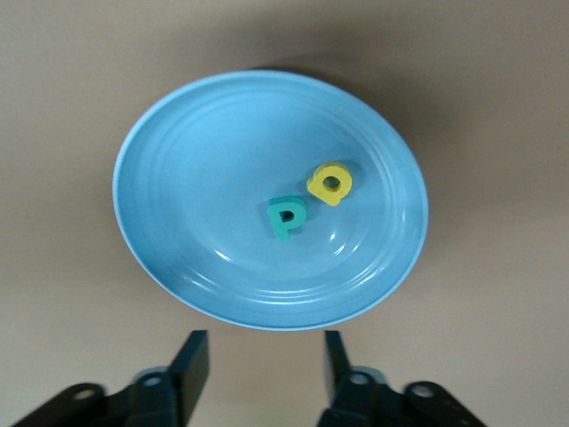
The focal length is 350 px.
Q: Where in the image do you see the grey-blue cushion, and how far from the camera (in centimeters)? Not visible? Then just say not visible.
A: not visible
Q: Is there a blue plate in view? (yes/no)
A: Yes
